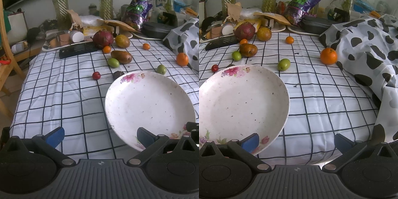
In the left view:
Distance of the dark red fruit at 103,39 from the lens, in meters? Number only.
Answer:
0.362
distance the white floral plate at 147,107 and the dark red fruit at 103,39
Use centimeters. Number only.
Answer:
27.8
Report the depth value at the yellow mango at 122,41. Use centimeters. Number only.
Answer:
38.1
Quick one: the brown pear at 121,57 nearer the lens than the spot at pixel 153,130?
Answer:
No
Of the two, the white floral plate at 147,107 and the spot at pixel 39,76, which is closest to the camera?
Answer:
white floral plate at 147,107
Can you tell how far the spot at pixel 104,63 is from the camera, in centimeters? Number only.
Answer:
35.2
